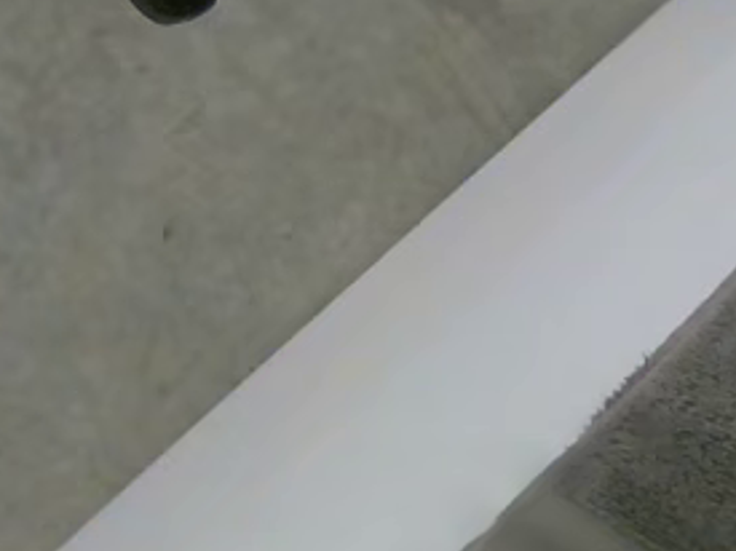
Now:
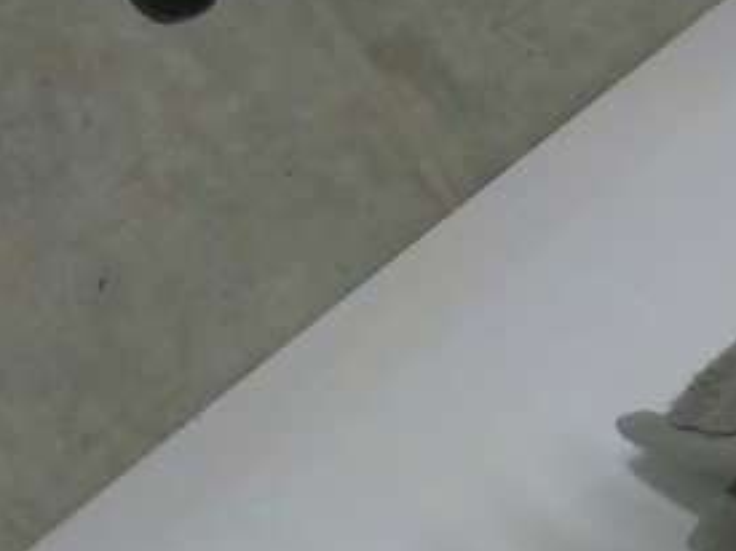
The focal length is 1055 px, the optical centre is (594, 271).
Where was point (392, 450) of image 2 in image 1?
[482, 382]
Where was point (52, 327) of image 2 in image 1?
[121, 278]
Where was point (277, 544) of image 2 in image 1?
[375, 479]
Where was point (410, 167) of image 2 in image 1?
[463, 101]
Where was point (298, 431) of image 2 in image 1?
[378, 369]
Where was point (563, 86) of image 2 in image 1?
[610, 11]
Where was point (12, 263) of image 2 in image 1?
[77, 216]
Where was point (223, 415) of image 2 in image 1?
[295, 358]
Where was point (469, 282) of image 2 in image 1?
[537, 212]
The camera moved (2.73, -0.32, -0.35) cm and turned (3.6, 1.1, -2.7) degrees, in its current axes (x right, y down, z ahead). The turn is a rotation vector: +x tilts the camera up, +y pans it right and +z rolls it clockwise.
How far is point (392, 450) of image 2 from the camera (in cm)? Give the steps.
Match in image 1: (482, 382)
Lens distortion: small
Without the rotation = (482, 382) rotated by (-3.6, -1.1, 2.7) degrees = (454, 444)
Parallax in x = 454 - 392 = 62 px
Pixels from centre = 454 - 594 = -140 px
Depth = (focal length × move right - pixels from centre × move ahead) / parallax = (1055 × 2.73 - (-140) × (-0.35)) / 62 = (2880.15 - 49) / 62 = 2831.15 / 62 = 45.7 cm
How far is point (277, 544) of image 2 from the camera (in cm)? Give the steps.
Match in image 1: (375, 479)
Lens distortion: small
Without the rotation = (375, 479) rotated by (-3.6, -1.1, 2.7) degrees = (339, 539)
Parallax in x = 339 - 277 = 62 px
Pixels from centre = 339 - 594 = -255 px
Depth = (focal length × move right - pixels from centre × move ahead) / parallax = (1055 × 2.73 - (-255) × (-0.35)) / 62 = (2880.15 - 89.25) / 62 = 2790.9 / 62 = 45.0 cm
